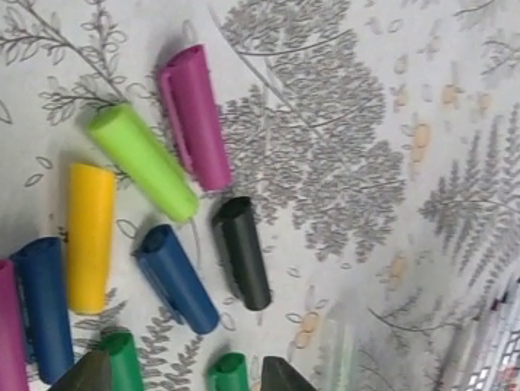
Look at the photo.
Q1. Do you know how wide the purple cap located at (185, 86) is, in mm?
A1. 14 millimeters

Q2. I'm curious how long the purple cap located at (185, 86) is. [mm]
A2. Best guess, 40 millimeters.

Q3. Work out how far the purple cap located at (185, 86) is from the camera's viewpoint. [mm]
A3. It's 174 millimeters away.

